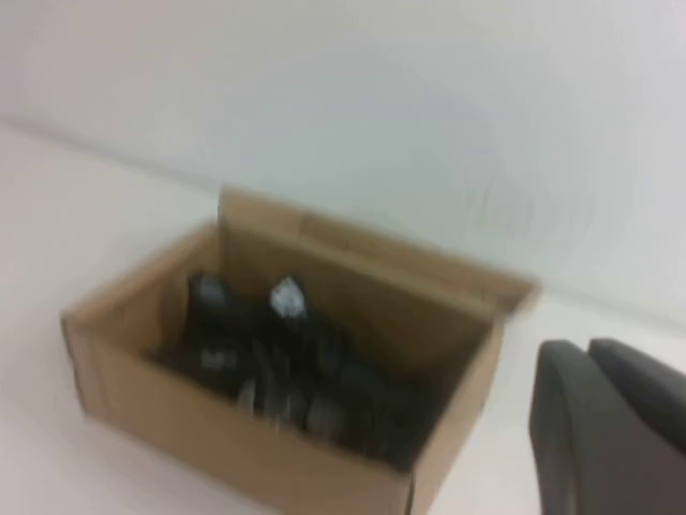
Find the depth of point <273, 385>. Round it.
About 56 cm.
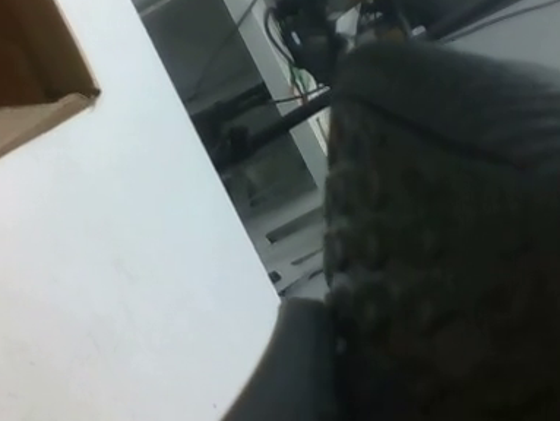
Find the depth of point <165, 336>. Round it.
About 61 cm.
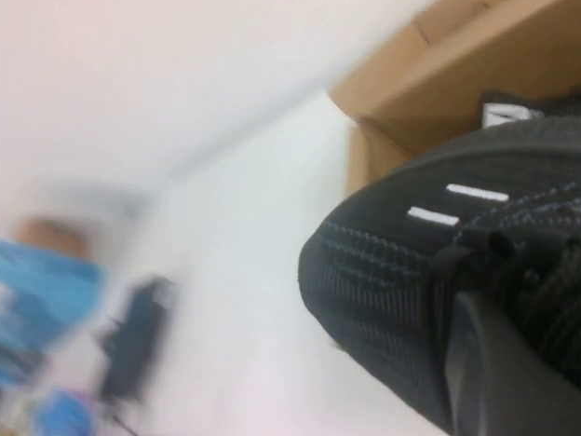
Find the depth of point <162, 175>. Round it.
About 102 cm.
